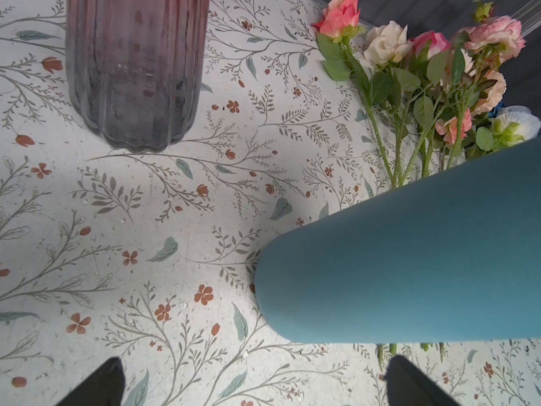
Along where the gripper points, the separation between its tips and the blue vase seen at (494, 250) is 2 cm.
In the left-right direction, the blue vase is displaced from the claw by 9 cm right.
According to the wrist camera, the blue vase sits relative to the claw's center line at 3 cm up.
